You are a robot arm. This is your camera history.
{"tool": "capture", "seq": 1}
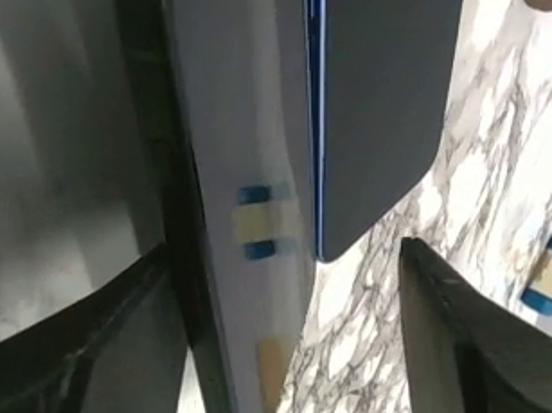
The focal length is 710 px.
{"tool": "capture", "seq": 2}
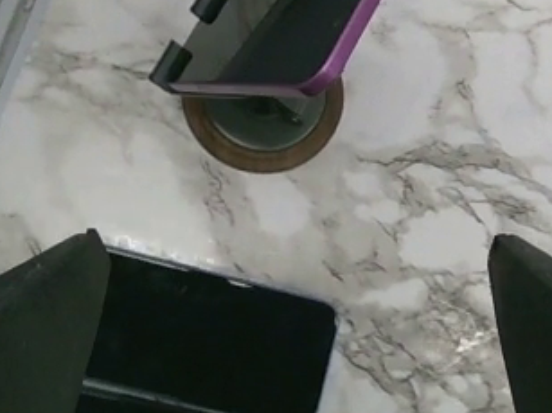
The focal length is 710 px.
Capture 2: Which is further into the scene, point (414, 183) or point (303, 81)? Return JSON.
{"estimate": "point (414, 183)"}
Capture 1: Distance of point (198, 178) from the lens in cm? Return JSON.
{"estimate_cm": 11.2}
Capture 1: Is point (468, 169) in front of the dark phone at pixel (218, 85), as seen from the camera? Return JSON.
{"estimate": false}
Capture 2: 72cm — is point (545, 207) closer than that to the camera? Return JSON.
{"estimate": true}
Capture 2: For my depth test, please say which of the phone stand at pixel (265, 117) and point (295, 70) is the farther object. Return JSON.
{"estimate": "phone stand at pixel (265, 117)"}
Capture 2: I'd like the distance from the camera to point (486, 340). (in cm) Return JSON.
{"estimate_cm": 40.7}
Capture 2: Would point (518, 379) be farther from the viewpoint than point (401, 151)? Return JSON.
{"estimate": false}
